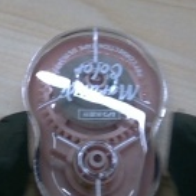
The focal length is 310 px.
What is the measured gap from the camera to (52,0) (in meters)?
0.149

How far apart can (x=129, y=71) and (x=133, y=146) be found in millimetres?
23

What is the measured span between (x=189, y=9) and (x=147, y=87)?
0.074 meters

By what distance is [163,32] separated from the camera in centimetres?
14.5

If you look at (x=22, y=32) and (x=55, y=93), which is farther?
(x=22, y=32)

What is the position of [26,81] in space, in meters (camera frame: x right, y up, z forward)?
(-0.023, 0.005, 0.097)

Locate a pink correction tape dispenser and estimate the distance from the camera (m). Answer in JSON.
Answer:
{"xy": [95, 137], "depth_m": 0.087}

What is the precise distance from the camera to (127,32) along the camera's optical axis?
0.144 m

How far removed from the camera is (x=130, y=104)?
0.092 m

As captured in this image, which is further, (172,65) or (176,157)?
(172,65)

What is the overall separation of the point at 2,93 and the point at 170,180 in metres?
0.072

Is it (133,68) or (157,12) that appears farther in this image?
(157,12)

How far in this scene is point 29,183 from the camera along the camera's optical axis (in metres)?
0.091

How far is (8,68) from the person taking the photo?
0.424ft

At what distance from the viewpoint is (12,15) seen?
143mm

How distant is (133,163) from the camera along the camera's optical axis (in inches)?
3.40

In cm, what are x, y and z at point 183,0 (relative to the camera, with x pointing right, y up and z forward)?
(4.1, 4.6, 15.6)

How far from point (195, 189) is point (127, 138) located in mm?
22
